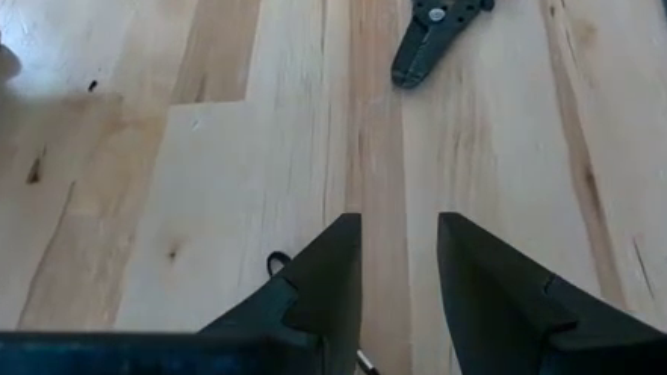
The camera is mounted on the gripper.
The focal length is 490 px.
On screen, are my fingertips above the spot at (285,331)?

Yes.

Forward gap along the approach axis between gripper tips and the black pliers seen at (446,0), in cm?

The black pliers seen at (446,0): 20.4 cm.

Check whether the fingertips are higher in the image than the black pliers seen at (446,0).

No.

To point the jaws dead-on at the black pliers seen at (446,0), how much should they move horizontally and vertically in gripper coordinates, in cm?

It's 3.9 cm right and 4.0 cm up.

